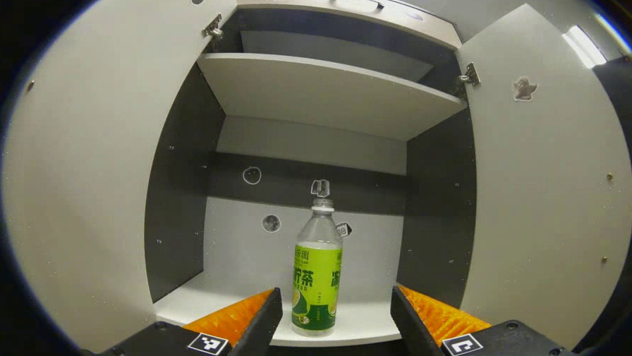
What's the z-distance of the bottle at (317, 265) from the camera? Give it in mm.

244 mm.

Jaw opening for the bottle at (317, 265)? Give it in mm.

55 mm.

